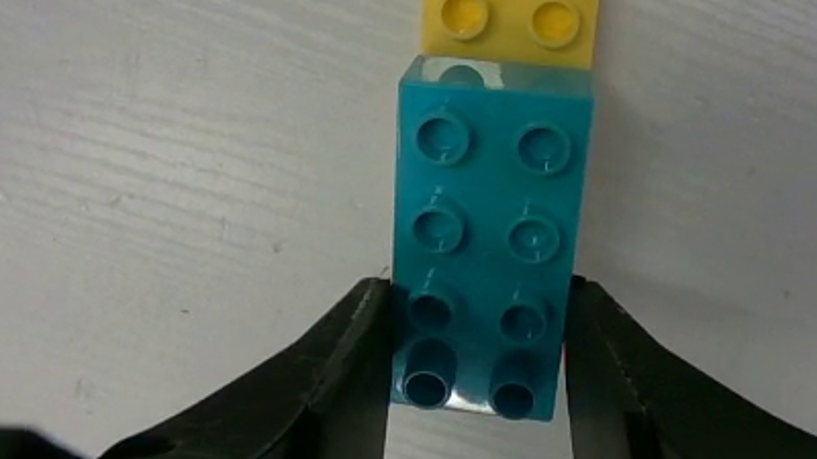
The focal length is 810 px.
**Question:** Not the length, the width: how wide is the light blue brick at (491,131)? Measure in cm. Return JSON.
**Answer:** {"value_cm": 3.0}

